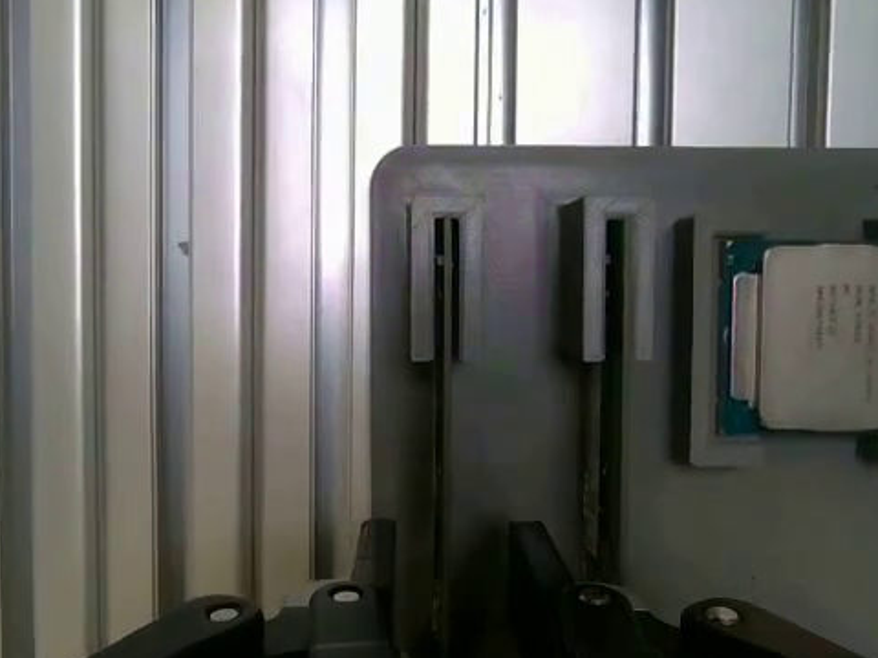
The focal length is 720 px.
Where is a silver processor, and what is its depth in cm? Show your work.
Pixel: (836, 337)
Edges: (832, 433), (834, 241)
Apparent size = sqrt((834 - 832)^2 + (433 - 241)^2) = 192 px
Actual size ≈ 4.4 cm
Depth = focal length * actual size / apparent size = 720 * 4.4 / 192 = 16.5 cm
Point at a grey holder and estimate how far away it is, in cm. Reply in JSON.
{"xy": [518, 242], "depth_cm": 17.3}
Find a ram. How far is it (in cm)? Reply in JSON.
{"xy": [443, 426], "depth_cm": 16.8}
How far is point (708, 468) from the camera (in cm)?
17.6
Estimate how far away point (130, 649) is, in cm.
8.9
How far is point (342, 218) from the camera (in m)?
0.183
